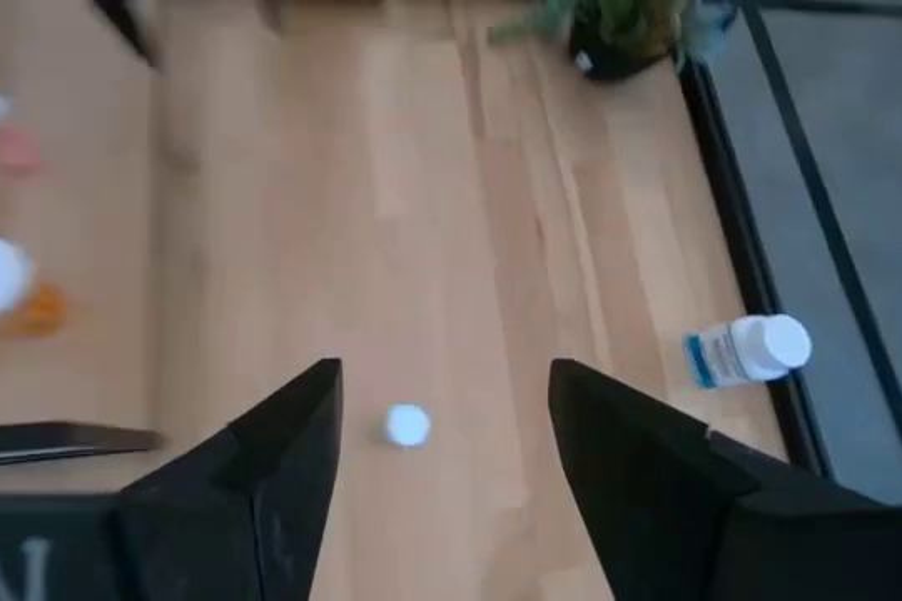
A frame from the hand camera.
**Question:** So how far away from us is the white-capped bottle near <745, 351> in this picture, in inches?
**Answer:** roughly 16.1 inches

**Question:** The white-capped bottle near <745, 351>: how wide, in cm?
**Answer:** roughly 4.9 centimetres

